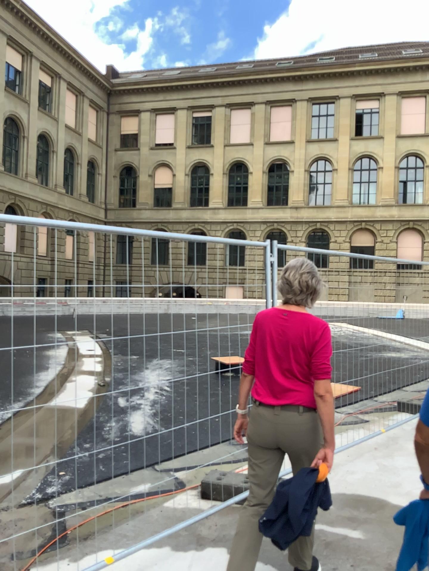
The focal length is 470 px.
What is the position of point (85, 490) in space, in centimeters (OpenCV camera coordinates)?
(-103, 164, 374)

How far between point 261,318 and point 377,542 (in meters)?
1.75

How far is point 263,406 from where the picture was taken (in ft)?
7.82

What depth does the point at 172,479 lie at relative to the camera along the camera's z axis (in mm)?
3936

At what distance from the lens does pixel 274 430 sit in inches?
91.7

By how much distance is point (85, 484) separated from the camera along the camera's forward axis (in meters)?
3.86

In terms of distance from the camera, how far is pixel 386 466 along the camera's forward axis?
4.19m

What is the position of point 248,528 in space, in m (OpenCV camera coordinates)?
(0.16, 1.19, 2.30)

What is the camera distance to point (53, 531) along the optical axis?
3.10 m

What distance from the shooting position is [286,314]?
7.84 feet

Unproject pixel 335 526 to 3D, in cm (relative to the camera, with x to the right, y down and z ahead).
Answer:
(82, 167, 324)

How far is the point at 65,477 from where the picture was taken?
3818mm

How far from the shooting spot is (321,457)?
7.40 ft

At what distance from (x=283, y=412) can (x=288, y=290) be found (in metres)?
0.61
